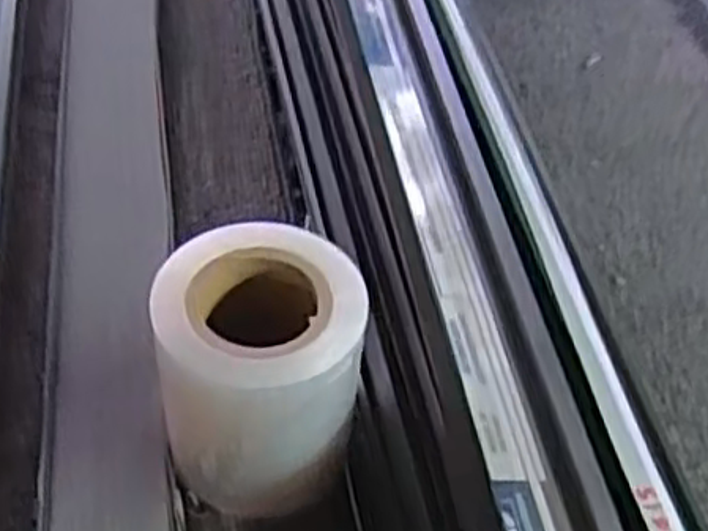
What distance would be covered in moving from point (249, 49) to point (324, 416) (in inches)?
13.86

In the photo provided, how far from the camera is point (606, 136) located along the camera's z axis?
0.64 metres

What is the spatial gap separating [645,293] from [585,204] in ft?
0.22

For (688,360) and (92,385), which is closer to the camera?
(92,385)

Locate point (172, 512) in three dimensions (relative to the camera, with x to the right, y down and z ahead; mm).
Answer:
(-78, 106, 408)

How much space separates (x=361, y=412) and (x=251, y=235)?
0.10m

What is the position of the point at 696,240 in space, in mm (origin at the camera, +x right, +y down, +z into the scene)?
(191, -12, 576)

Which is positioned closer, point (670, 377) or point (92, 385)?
point (92, 385)

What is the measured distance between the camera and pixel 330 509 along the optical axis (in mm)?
435

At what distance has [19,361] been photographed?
0.49 m

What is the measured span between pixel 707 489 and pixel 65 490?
0.966 ft

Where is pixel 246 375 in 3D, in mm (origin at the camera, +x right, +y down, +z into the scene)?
(-40, 41, 361)

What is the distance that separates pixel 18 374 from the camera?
485 mm

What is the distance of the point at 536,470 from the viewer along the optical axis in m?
0.38

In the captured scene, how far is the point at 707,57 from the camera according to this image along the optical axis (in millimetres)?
696

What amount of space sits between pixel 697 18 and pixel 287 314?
1.506ft

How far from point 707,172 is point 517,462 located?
30.7 centimetres

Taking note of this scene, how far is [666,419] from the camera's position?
19.22 inches

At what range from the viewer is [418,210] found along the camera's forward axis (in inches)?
18.52

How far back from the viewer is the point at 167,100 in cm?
65.9
